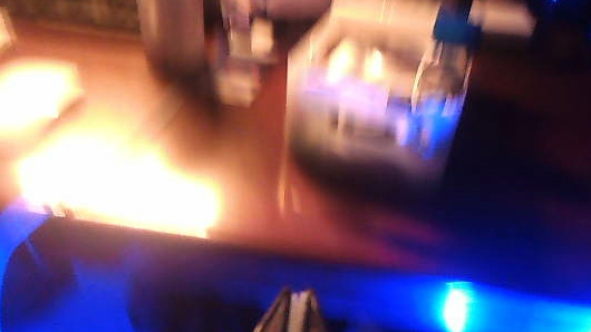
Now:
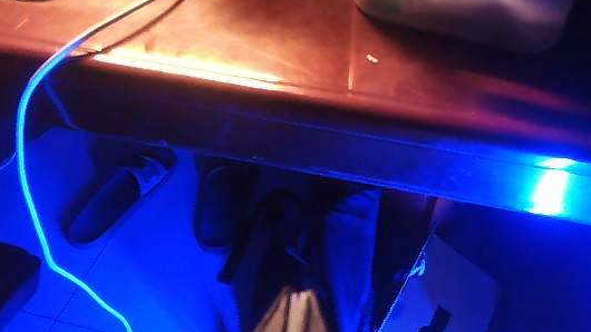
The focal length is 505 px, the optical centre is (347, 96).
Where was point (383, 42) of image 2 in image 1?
[305, 185]
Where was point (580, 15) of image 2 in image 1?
[458, 156]
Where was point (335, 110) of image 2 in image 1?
[266, 253]
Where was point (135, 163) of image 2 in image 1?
hidden
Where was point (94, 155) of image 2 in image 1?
hidden
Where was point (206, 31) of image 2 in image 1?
[163, 181]
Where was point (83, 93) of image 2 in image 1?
[58, 239]
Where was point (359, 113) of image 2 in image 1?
[285, 254]
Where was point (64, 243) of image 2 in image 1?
out of view
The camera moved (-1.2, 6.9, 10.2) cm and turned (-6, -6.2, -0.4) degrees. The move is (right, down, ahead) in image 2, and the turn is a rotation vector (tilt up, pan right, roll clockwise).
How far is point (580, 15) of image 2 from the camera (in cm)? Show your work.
Match in image 1: (458, 156)
Lens distortion: small
Without the rotation = (458, 156) rotated by (6, 6.2, 0.4) degrees = (516, 105)
Shift in y = 105 - 15 = 90 px
Pixels from centre = 105 - 96 = 9 px
Depth = (focal length * move down - pixels from centre * move ahead) / shift = (505 * 6.9 - 9 * 10.2) / 90 = (3484.5 - 91.8) / 90 = 3392.7 / 90 = 37.7 cm
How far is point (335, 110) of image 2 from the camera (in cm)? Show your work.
Match in image 1: (266, 253)
Lens distortion: small
Without the rotation = (266, 253) rotated by (6, 6.2, 0.4) degrees = (322, 195)
Shift in y = 195 - 110 = 85 px
Pixels from centre = 195 - 96 = 99 px
Depth = (focal length * move down - pixels from centre * move ahead) / shift = (505 * 6.9 - 99 * 10.2) / 85 = (3484.5 - 1009.8) / 85 = 2474.7 / 85 = 29.1 cm
